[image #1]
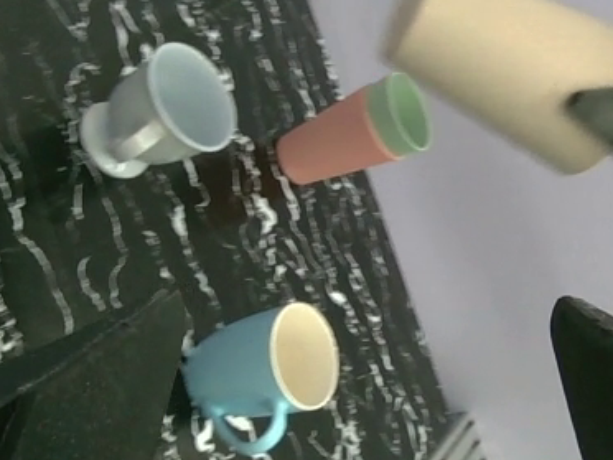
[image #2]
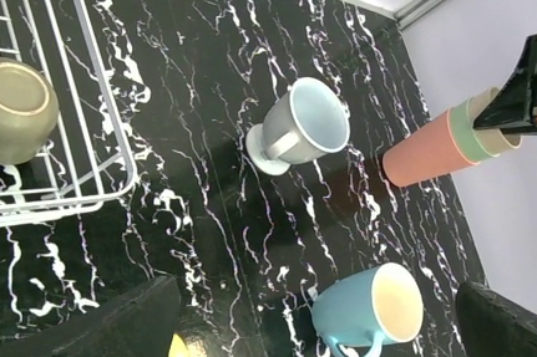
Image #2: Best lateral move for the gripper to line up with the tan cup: left.
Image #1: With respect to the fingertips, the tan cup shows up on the right side of the frame.
